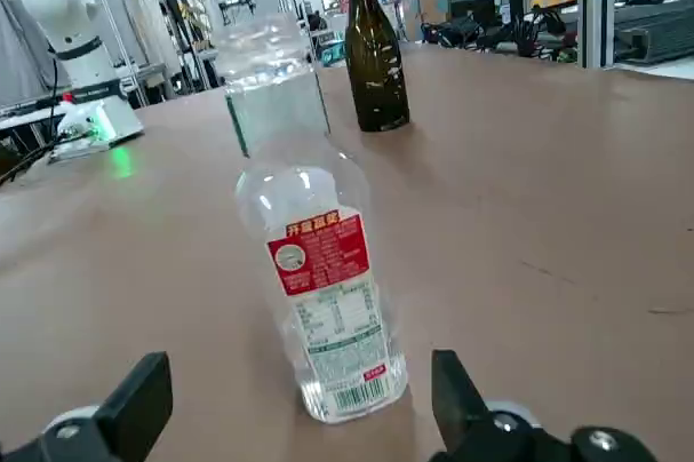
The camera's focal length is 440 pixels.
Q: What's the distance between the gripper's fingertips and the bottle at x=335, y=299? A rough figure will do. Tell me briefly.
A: Measured from the fingertips, the bottle at x=335, y=299 is 4 cm away.
